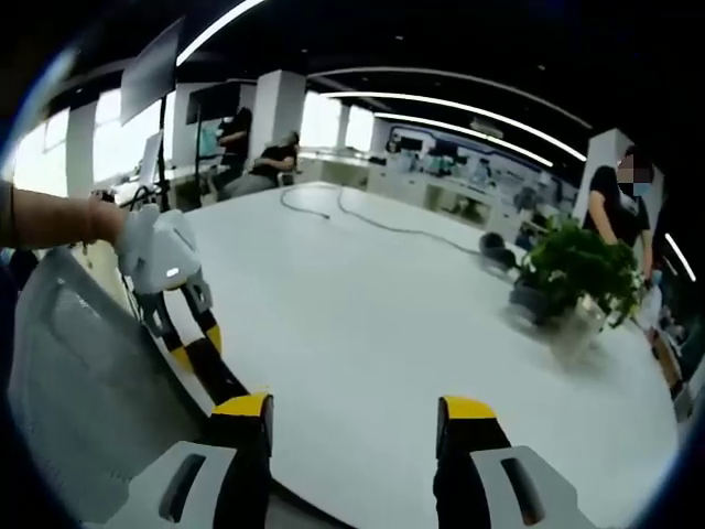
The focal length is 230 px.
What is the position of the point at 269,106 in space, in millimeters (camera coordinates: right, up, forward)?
(-1268, 2650, 2598)

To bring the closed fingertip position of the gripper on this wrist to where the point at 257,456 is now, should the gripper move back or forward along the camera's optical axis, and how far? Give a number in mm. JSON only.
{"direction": "back", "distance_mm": 64}

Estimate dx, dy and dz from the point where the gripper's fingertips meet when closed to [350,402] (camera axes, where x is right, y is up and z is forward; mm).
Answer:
(-14, -88, 121)

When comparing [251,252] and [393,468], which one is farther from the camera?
[251,252]

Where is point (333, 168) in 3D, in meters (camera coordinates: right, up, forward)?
(-0.272, 1.540, 2.875)

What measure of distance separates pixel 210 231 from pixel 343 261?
40.7 centimetres

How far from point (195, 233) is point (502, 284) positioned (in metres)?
0.894

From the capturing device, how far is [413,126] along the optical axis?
374.1 centimetres

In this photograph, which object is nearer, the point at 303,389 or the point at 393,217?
the point at 303,389

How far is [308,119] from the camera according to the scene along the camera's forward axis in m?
3.432

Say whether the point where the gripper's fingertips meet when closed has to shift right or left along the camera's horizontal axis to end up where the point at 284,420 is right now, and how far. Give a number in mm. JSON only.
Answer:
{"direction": "left", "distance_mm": 87}

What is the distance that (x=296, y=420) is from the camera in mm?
219

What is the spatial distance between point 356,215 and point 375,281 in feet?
1.368

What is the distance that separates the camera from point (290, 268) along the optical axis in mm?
469

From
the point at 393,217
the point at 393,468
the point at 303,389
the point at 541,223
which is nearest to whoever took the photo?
the point at 393,468

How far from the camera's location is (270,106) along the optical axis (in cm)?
258.8

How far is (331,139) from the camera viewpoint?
3.993m

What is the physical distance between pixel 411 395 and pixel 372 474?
0.117m

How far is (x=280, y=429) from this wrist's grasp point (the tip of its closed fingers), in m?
0.159

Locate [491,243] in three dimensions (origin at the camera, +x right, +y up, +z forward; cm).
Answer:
(45.7, 12.8, 66.3)

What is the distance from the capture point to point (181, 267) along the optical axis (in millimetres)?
155

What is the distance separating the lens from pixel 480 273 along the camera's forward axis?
580mm

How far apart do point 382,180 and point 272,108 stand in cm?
205.5

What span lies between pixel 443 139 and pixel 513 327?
4.532 m

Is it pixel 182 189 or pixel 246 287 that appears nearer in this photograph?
pixel 246 287

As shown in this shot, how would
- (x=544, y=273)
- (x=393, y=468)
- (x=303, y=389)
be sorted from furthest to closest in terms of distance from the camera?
(x=544, y=273)
(x=303, y=389)
(x=393, y=468)

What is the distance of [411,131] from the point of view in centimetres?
381.0
